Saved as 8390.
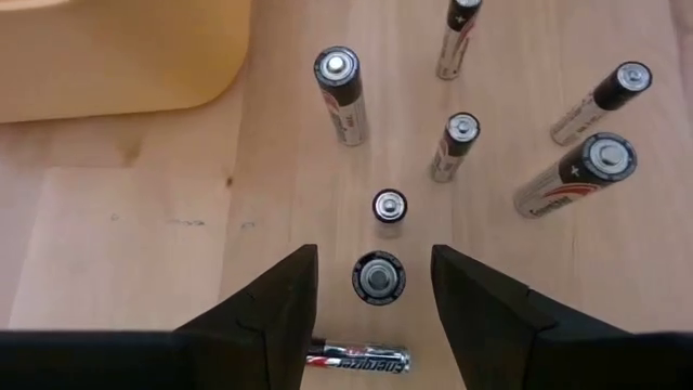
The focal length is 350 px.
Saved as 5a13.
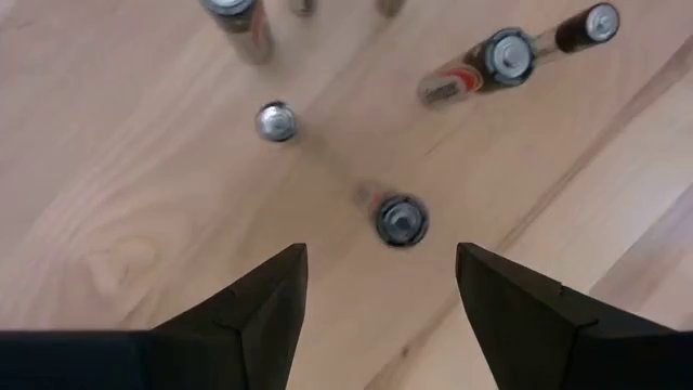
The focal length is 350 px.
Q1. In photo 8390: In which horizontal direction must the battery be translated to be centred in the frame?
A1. Left

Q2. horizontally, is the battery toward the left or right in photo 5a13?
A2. Right

